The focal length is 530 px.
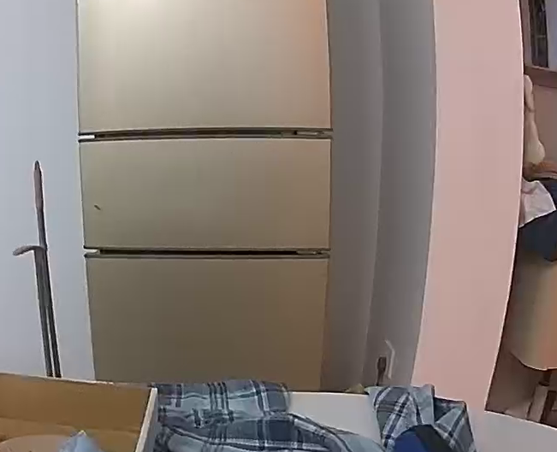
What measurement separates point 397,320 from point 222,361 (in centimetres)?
53.3

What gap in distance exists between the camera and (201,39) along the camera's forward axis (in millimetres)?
1014

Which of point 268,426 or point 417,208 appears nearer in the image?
point 268,426

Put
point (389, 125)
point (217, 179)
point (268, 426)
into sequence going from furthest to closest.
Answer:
point (389, 125), point (217, 179), point (268, 426)

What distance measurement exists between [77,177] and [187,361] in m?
0.748

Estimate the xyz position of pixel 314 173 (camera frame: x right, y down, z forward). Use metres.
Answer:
(0.075, -0.106, 1.076)

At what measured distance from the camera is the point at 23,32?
1.447m

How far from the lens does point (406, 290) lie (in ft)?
4.462

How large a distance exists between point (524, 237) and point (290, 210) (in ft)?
2.060

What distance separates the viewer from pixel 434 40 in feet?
3.699

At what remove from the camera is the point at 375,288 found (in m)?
1.654

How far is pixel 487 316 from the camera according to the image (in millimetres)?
1242

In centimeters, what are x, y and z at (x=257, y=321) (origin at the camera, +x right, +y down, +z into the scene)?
(-4.2, 20.4, 111.7)

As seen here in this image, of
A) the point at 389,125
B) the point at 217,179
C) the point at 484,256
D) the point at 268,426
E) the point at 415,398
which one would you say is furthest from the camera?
the point at 389,125

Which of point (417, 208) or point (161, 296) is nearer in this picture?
point (161, 296)

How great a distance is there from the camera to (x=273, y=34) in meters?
1.025

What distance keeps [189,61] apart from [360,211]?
80.6cm

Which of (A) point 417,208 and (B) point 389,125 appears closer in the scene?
(A) point 417,208

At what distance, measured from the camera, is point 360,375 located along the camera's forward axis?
1726 mm

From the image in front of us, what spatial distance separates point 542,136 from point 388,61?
58.7 centimetres

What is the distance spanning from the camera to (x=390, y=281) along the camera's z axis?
148.7cm

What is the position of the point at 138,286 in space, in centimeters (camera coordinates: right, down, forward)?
(-29.7, 12.9, 108.7)

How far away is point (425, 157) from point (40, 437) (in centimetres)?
109.6
